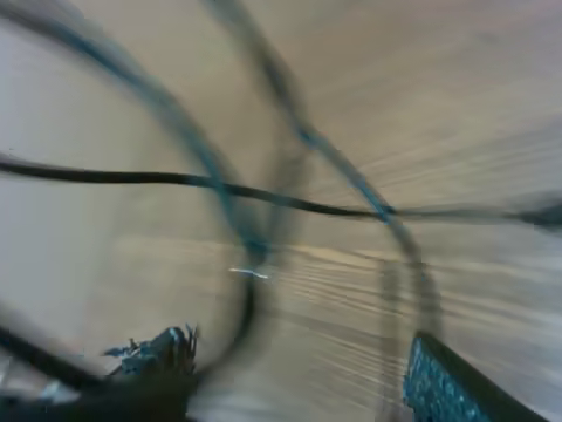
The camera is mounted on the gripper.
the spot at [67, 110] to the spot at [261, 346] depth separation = 50.3cm
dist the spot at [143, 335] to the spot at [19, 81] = 64.0cm
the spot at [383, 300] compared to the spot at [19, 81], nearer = The spot at [383, 300]
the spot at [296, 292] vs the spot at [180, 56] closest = The spot at [296, 292]
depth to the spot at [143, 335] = 65.4cm
